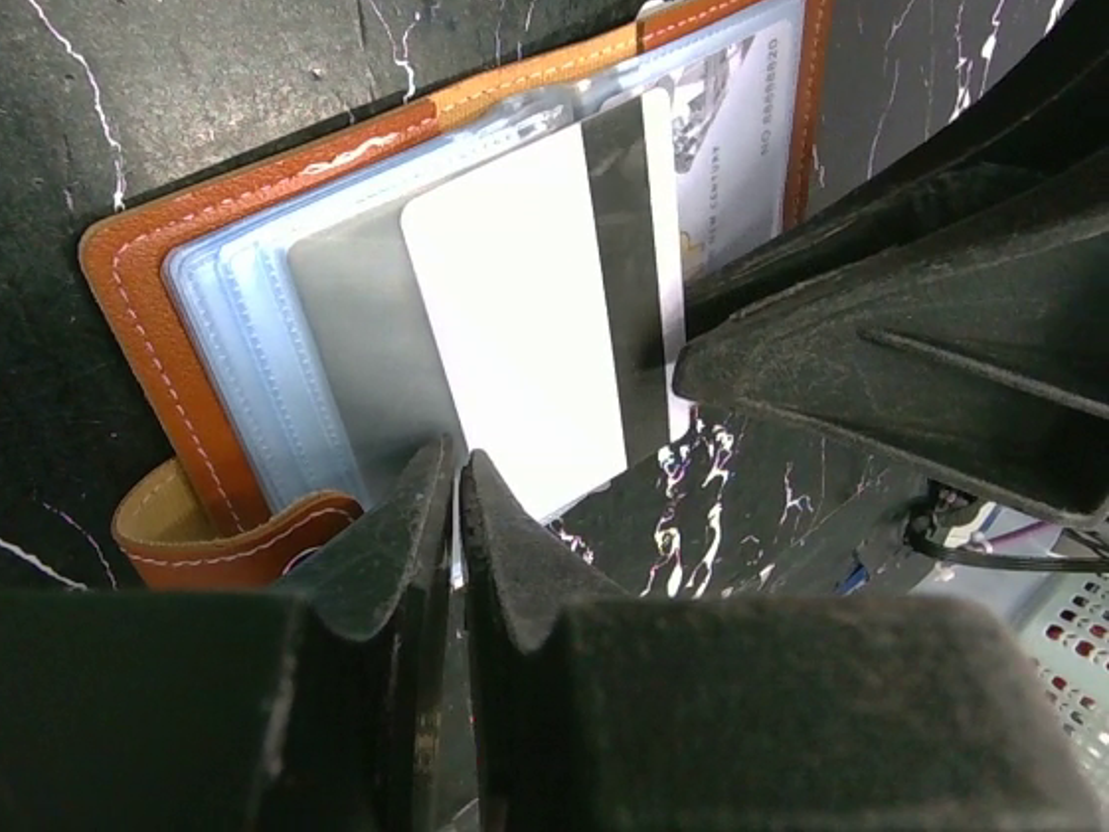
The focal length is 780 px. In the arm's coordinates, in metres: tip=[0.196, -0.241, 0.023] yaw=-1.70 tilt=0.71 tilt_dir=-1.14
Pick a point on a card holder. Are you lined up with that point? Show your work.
Card holder: pixel (196, 516)
Spot straight below the gripper: (421, 434)
Offset right in the image: about -0.048 m
Offset up in the image: about 0.007 m (as if seen from straight overhead; perspective puts the point's pixel below the landing spot)
Image right, in the arm's axes = (cos(yaw), sin(yaw)) = (cos(-1.70), sin(-1.70)) = (-0.129, -0.992)
Image up, in the arm's axes = (-sin(yaw), cos(yaw)) = (0.992, -0.129)
Move = offset right * image right + offset up * image up = -0.048 * (-0.129, -0.992) + 0.007 * (0.992, -0.129) = (0.013, 0.047) m
Goal = tip + move = (0.196, -0.241) + (0.013, 0.047) = (0.209, -0.194) m
Distance to move = sqrt(0.013^2 + 0.047^2) = 0.049 m
Lined up (within 0.02 m)? 0.049 >= 0.02, so no
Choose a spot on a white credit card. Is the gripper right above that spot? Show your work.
White credit card: pixel (544, 249)
Spot straight below the gripper: (421, 434)
Offset right in the image: about 0.017 m
Offset up in the image: about 0.041 m
Image right, in the arm's axes = (cos(yaw), sin(yaw)) = (cos(-1.70), sin(-1.70)) = (-0.129, -0.992)
Image up, in the arm's axes = (-sin(yaw), cos(yaw)) = (0.992, -0.129)
Move = offset right * image right + offset up * image up = 0.017 * (-0.129, -0.992) + 0.041 * (0.992, -0.129) = (0.038, -0.022) m
Goal = tip + move = (0.196, -0.241) + (0.038, -0.022) = (0.234, -0.263) m
Distance to move = sqrt(0.038^2 + (-0.022)^2) = 0.044 m
Lined up (within 0.02 m)? 0.044 >= 0.02, so no
